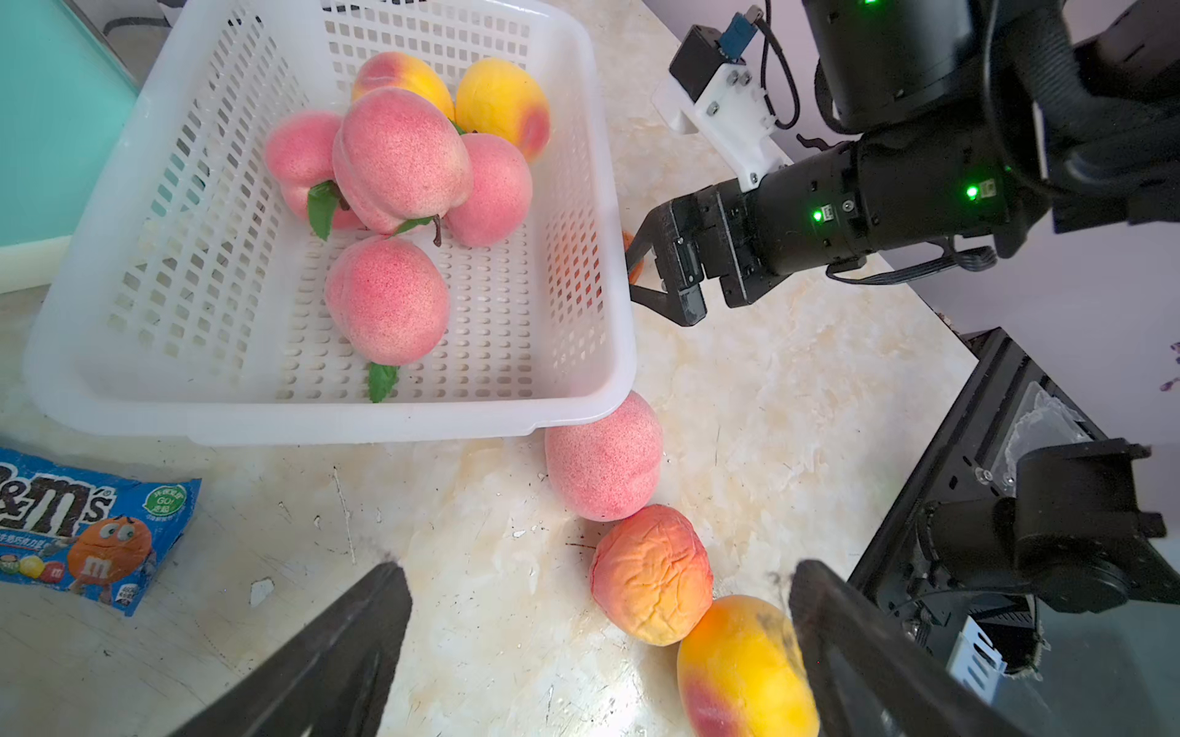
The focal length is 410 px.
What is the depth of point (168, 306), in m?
0.213
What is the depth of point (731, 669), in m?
0.224
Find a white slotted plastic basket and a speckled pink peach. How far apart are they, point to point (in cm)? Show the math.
White slotted plastic basket: at (186, 339), depth ≈ 22.1 cm
Speckled pink peach: at (600, 456), depth ≈ 24.0 cm
Gap across the image ≈ 23.2 cm
Depth gap = 24.0 − 22.1 = 1.9 cm
Distance = √(gap across the image² + depth gap²) = √(23.2² + 1.9²) = 23.3 cm
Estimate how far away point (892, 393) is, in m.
0.437
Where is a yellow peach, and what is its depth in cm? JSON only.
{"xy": [501, 105], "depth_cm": 33.0}
